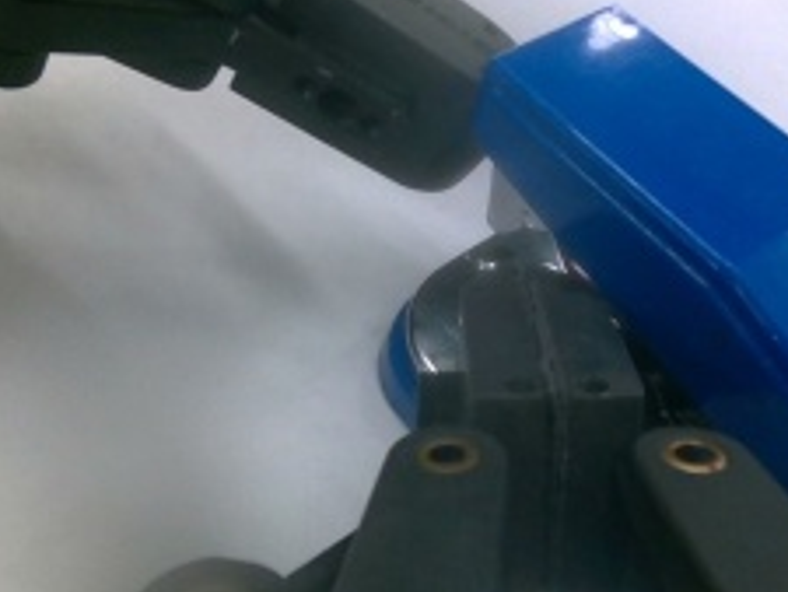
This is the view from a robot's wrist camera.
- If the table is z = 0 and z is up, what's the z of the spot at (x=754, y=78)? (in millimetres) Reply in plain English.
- Its height is 0mm.
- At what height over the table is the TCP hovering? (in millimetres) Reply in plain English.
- The tips are 22mm up.
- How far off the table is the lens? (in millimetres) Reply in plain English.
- The camera is at 115mm.
